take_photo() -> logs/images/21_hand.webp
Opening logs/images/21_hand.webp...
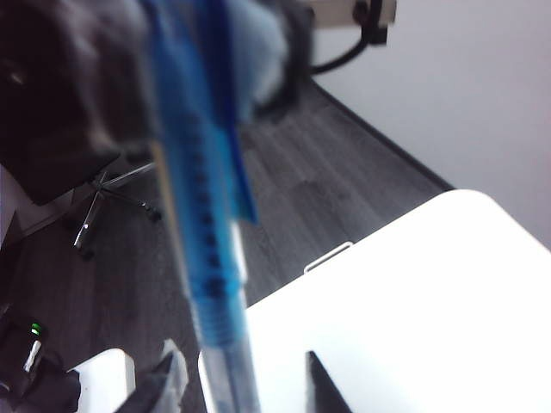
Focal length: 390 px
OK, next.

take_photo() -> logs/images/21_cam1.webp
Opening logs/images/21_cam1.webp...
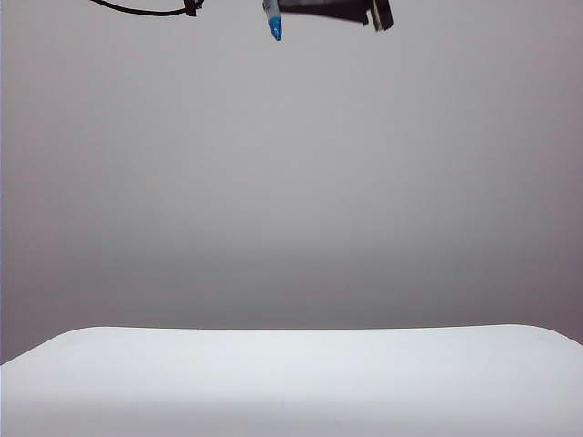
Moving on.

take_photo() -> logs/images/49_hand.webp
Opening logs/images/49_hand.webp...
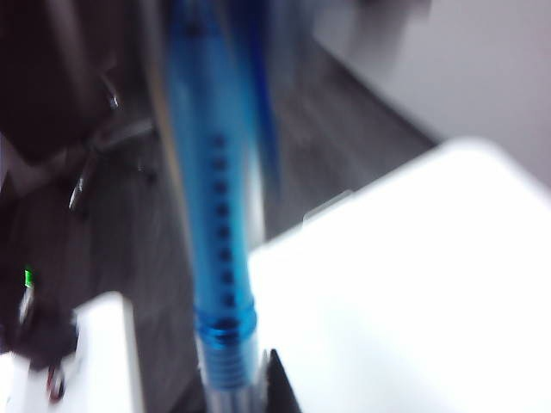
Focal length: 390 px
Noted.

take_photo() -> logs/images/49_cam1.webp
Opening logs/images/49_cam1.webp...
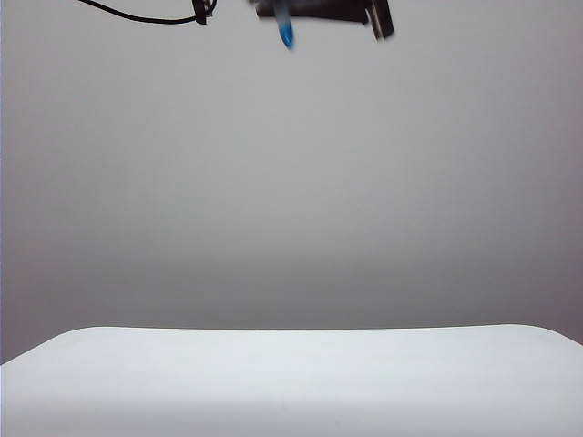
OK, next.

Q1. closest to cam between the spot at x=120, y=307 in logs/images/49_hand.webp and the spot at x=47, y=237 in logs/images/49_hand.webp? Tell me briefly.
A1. Pretty sure it's the spot at x=120, y=307 in logs/images/49_hand.webp.

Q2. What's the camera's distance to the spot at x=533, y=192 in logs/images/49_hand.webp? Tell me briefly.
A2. It's 0.47 metres away.

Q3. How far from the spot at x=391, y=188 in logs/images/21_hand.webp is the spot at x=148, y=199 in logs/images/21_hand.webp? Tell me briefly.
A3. That's roughly 1.33 metres.

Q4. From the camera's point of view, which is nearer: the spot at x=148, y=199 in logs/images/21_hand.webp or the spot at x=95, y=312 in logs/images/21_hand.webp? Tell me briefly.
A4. the spot at x=95, y=312 in logs/images/21_hand.webp

